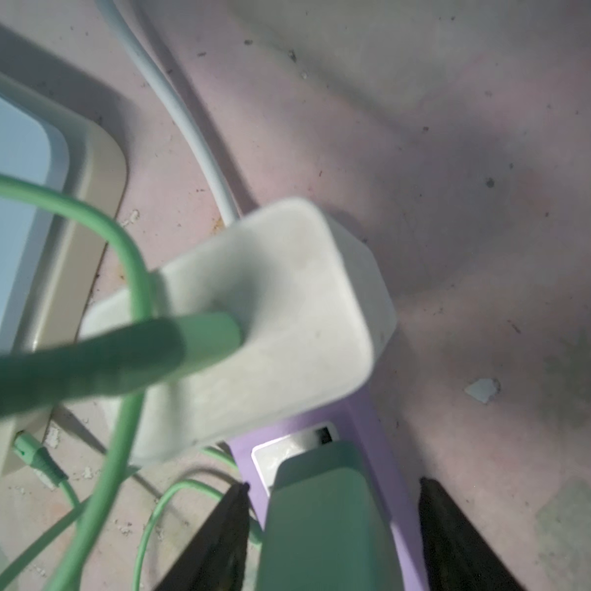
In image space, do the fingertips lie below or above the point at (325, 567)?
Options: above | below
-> above
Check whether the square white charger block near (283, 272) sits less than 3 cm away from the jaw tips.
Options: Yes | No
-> No
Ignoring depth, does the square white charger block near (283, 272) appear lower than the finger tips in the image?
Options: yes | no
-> no
